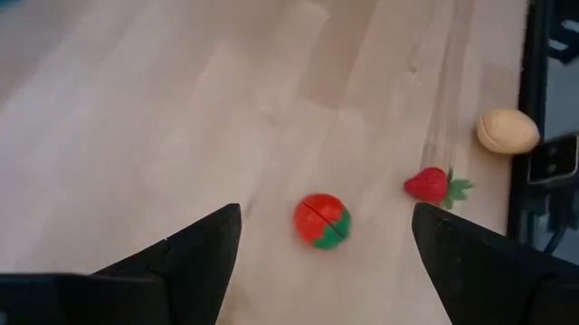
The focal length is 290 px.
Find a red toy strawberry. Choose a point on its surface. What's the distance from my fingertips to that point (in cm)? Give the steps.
Where the fingertips would meet: pixel (319, 216), depth ≈ 11.0 cm
Red toy strawberry: pixel (432, 188), depth ≈ 24.8 cm
Forward = object depth − fingertip depth = 24.8 − 11.0 = 13.8 cm
Right of the fingertips ≈ 10.9 cm
Down from the fingertips ≈ 0.0 cm
Total distance = √(forward² + right² + down²) = √(13.8² + 10.9² + 0.0²) = 17.6 cm
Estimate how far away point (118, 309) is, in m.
0.05
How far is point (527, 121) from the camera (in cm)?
27.0
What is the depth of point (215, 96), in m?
0.28
